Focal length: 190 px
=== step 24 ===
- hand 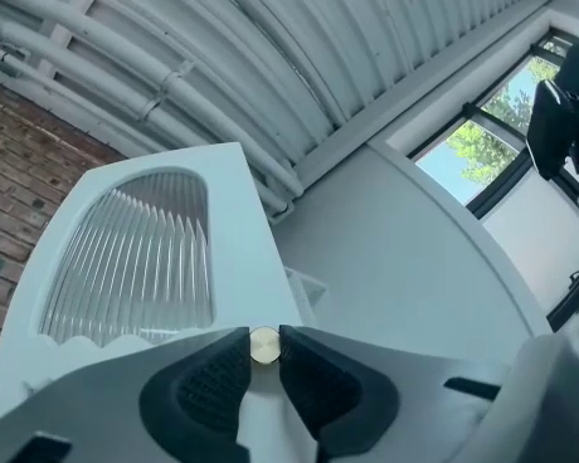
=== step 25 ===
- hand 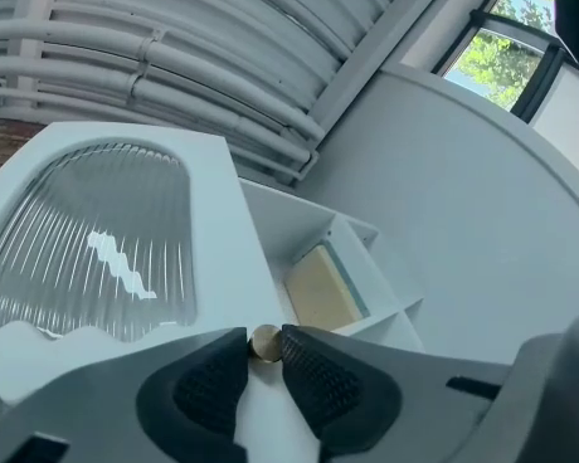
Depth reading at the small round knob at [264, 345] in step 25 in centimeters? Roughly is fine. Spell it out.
Ten centimetres
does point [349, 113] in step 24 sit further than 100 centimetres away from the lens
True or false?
True
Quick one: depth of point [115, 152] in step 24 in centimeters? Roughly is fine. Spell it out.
Sixty-nine centimetres
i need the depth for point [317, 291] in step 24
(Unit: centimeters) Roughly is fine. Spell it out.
Ninety-four centimetres
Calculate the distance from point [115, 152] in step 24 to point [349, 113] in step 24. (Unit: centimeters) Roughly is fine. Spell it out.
One hundred sixty-three centimetres
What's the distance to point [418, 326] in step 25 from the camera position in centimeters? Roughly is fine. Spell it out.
Sixty centimetres
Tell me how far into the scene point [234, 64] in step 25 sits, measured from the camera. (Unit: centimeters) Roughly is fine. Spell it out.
Ninety centimetres
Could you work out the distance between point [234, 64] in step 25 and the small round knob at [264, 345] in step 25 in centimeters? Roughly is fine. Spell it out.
One hundred thirty-eight centimetres
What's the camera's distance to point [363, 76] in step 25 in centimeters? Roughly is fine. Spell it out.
One hundred four centimetres
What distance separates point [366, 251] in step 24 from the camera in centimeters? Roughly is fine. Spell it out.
One hundred twelve centimetres
